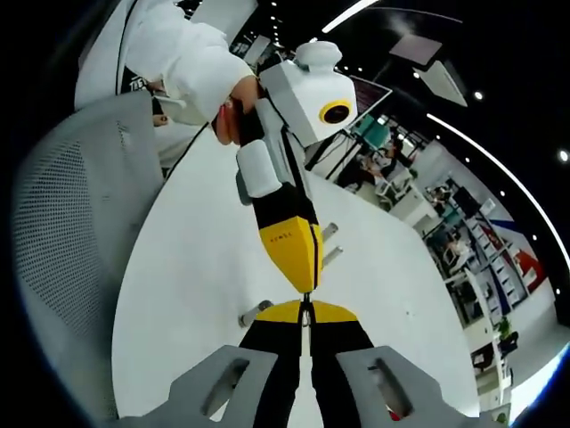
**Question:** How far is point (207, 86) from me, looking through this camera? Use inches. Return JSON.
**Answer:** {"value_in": 4.9}

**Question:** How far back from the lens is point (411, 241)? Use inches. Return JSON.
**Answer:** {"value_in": 31.2}

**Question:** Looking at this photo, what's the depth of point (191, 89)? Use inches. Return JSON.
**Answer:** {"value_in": 4.9}

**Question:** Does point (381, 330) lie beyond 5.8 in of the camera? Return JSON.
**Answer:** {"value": true}

